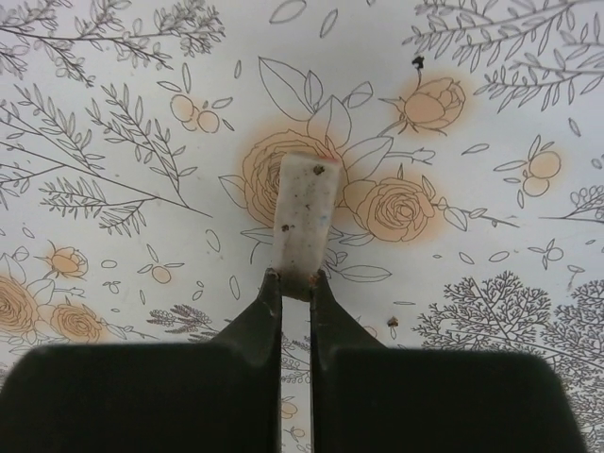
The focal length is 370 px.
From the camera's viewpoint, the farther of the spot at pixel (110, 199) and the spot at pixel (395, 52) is the spot at pixel (110, 199).
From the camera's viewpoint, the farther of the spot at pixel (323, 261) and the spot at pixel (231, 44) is the spot at pixel (323, 261).
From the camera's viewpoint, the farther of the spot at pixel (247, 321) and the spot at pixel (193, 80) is the spot at pixel (193, 80).
